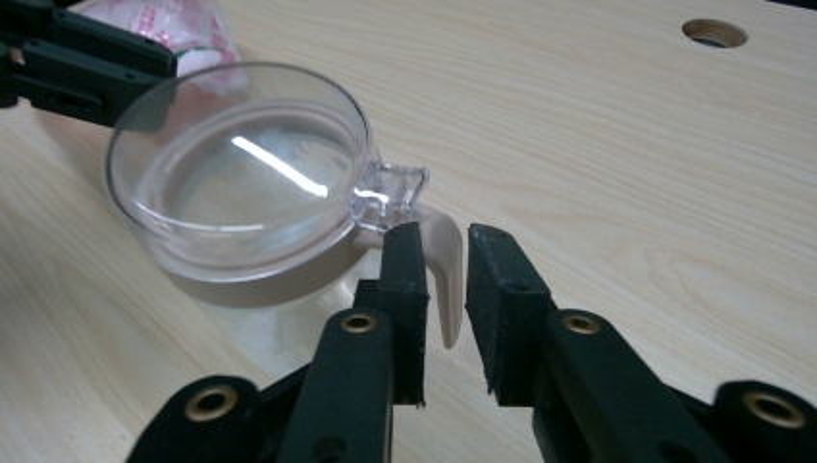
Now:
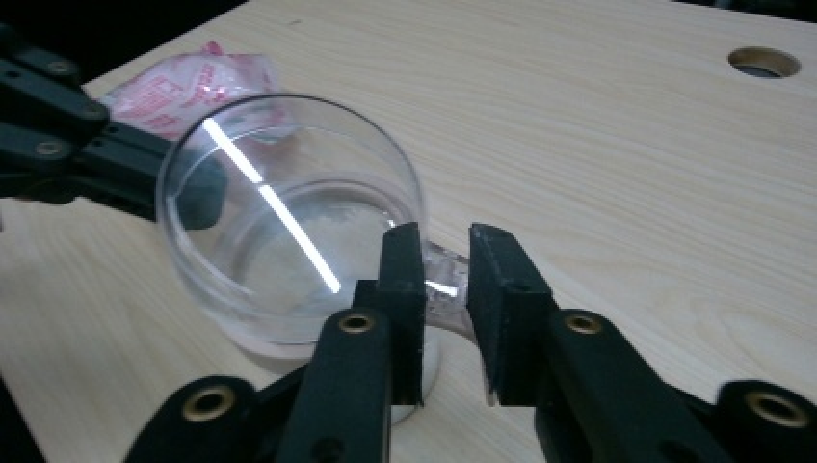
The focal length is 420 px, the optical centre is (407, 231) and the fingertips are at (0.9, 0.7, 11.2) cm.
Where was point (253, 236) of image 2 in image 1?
[191, 164]
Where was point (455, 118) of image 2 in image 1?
[416, 77]
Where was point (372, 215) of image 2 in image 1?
[325, 150]
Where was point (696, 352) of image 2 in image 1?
[650, 297]
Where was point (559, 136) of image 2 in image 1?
[520, 95]
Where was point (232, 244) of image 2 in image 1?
[164, 168]
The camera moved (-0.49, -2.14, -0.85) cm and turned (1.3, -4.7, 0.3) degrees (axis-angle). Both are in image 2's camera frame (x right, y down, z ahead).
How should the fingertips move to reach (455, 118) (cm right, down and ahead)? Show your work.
In image 1: (416, 77)
Lens distortion: small
Corrected for the turn = (416, 77) rotated by (-1.3, 4.7, -0.3) degrees = (450, 87)
Shift in y = 87 − 118 = -31 px
Pixels from centre = 87 − 231 = -144 px
Depth = (focal length × move down − pixels from centre × move ahead) / shift = (420 × (-2.14) − (-144) × (-0.85)) / (-31) = (-898.8 − 122.4) / (-31) = -1021.2 / (-31) = 32.9 cm
Right of the camera = (x − centre x) × depth / focal length = (455 − 407) × 32.9 / 420 = 3.8 cm
Down from the camera = (y − centre y) × depth / focal length = (118 − 231) × 32.9 / 420 = -8.9 cm
Offset = (right, down, depth) − fingertips = (3.8, -8.9, 32.9) − (0.9, 0.7, 11.2) = (2.9, -9.6, 21.7) cm
Between the fingers? no
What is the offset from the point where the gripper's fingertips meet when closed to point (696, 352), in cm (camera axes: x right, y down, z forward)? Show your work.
In image 1: (650, 297)
Lens distortion: small
Corrected for the turn = (650, 297) rotated by (-1.3, 4.7, -0.3) degrees = (700, 309)
Shift in y = 309 − 352 = -43 px
Pixels from centre = 309 − 231 = 78 px
Depth = (focal length × move down − pixels from centre × move ahead) / shift = (420 × (-2.14) − 78 × (-0.85)) / (-43) = (-898.8 − (-66.3)) / (-43) = -832.5 / (-43) = 19.4 cm
Right of the camera ≈ 13.5 cm
Down from the camera ≈ 5.6 cm
Offset = (right, down, depth) − fingertips = (13.5, 5.6, 19.4) − (0.9, 0.7, 11.2) = (12.6, 4.9, 8.2) cm
Between the fingers? no
